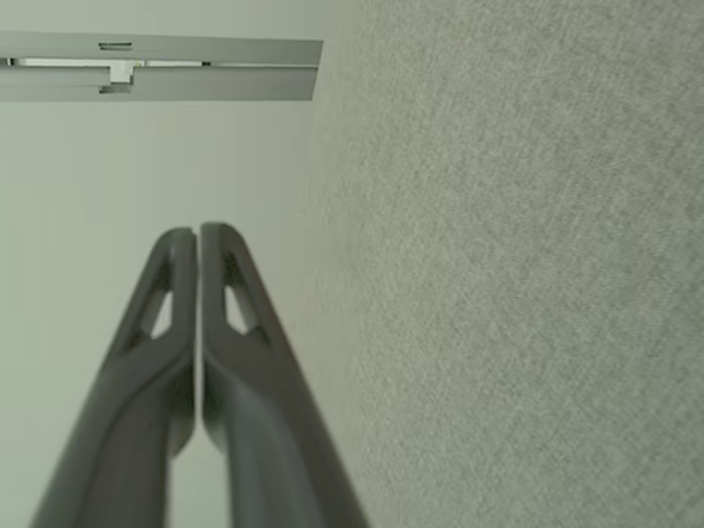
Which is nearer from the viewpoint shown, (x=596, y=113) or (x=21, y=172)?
(x=596, y=113)

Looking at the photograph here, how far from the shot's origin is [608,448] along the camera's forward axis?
0.201m

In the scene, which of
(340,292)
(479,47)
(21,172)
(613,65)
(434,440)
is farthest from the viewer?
(21,172)

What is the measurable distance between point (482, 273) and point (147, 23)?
0.565 metres

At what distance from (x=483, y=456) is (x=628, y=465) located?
0.063 metres

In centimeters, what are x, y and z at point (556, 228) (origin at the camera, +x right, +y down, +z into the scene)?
(5.5, -1.0, 21.1)

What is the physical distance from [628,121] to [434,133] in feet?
0.305

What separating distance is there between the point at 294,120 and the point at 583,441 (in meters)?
0.650

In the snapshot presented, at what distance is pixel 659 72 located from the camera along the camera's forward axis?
176 mm

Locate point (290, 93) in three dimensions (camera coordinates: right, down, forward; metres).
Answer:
(-0.066, -0.193, 0.792)

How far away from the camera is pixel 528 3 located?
0.217m

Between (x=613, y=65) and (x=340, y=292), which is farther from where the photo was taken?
(x=340, y=292)

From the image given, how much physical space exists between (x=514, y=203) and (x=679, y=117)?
0.204 feet

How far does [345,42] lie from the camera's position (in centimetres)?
37.0

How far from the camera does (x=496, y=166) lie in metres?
0.236

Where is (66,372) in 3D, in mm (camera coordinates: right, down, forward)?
(-401, 161, 959)

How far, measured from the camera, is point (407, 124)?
0.955 feet

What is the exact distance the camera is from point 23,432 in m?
1.009

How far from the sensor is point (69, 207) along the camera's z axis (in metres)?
0.795

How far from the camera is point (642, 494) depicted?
0.633 ft

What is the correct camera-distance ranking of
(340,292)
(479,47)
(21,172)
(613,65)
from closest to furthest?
(613,65) < (479,47) < (340,292) < (21,172)

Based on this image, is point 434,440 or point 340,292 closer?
point 434,440

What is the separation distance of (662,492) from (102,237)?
0.752 meters
